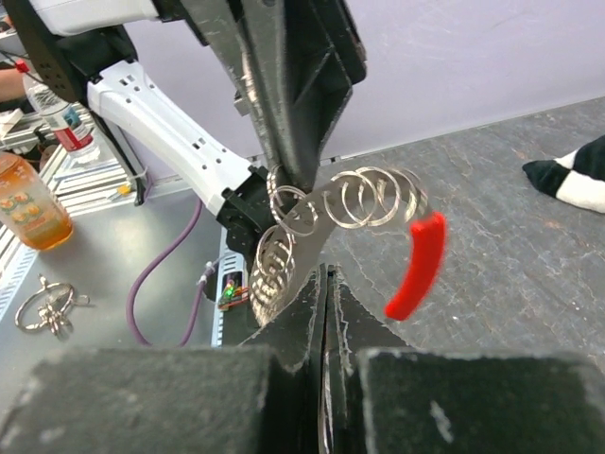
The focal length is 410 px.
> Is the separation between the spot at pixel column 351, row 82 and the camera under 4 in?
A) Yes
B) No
B)
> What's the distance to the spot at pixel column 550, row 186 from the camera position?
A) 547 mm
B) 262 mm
A)
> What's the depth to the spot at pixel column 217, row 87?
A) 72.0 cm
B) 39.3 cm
A)
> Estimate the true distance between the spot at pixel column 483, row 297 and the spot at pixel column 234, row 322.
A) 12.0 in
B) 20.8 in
A)
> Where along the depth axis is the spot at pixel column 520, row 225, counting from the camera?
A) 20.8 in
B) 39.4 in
A)
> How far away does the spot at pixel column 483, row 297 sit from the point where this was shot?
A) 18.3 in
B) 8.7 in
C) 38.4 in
A)
